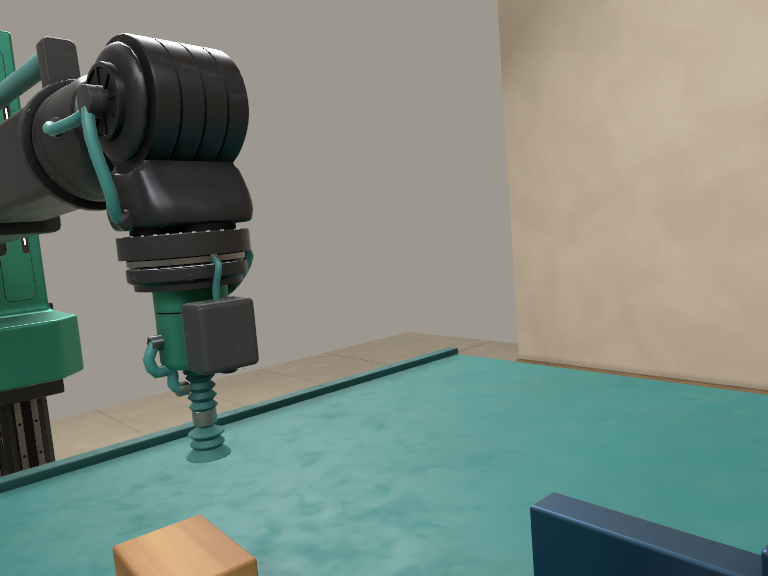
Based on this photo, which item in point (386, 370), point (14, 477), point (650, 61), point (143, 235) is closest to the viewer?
point (143, 235)

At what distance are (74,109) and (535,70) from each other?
11.359ft

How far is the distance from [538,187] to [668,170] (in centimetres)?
73.4

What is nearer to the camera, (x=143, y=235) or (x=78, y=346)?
(x=143, y=235)

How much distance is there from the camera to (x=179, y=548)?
14.25 inches

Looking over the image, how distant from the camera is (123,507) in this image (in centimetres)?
54.0

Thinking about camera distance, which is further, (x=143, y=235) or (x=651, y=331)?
(x=651, y=331)

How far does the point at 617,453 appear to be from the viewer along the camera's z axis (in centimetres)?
56.8

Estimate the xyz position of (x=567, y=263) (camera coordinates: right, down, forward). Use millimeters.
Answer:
(1023, -137, 3461)

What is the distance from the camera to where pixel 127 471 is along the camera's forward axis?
2.049 ft

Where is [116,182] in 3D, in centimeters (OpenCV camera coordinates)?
(-13.8, -5.4, 32.0)

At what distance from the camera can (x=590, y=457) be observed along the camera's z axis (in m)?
0.564

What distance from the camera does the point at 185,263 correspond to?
0.312 meters

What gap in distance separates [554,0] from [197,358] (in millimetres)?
3533

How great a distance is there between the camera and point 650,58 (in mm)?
2984

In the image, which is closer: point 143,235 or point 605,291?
point 143,235

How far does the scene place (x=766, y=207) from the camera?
2.703 metres

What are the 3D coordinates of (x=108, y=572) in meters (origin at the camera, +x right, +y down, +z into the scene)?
(-0.193, 0.199, 0.434)

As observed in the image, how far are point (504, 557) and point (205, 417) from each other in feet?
0.718

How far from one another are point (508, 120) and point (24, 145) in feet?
11.499

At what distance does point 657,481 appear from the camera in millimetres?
504

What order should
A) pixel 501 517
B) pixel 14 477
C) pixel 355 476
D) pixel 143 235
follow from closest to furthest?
pixel 143 235
pixel 501 517
pixel 355 476
pixel 14 477

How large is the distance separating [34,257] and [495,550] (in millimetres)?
933
